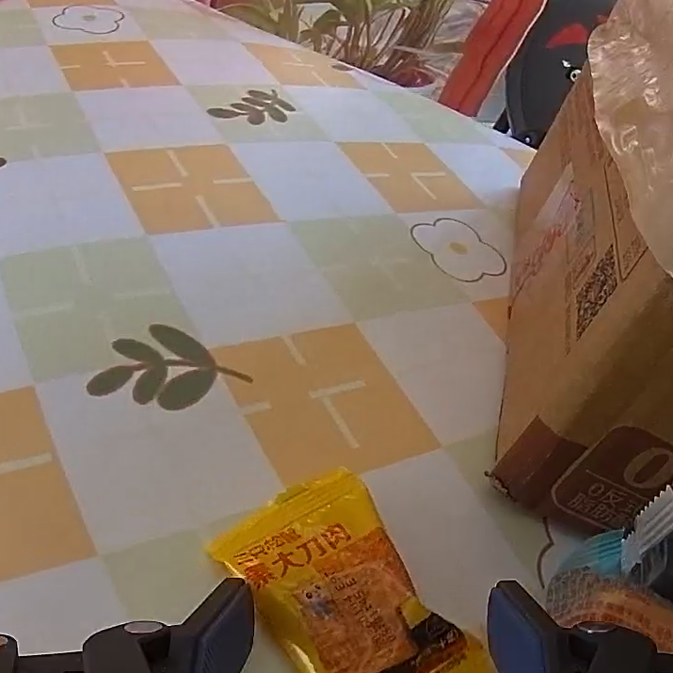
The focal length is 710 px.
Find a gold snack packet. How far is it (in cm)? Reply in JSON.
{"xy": [321, 564], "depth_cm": 16.9}
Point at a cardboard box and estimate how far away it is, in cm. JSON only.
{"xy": [634, 385], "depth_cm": 16.9}
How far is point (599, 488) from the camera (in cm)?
20.1
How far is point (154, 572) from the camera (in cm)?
17.0
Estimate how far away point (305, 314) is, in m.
0.241
